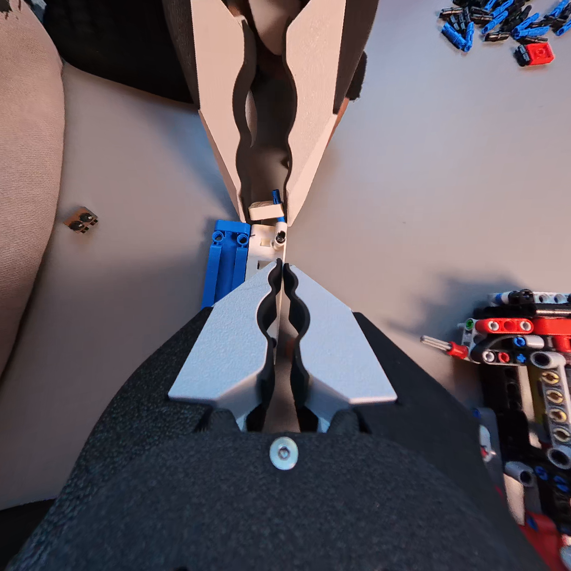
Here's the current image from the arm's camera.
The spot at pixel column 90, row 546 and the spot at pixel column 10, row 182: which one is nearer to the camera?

The spot at pixel column 90, row 546

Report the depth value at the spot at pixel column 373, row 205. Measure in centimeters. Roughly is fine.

~17 centimetres

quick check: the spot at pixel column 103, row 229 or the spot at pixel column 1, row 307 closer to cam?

The spot at pixel column 1, row 307

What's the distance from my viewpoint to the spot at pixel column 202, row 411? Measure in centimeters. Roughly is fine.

~6 centimetres

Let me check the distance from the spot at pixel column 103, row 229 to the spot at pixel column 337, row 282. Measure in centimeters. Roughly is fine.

~17 centimetres

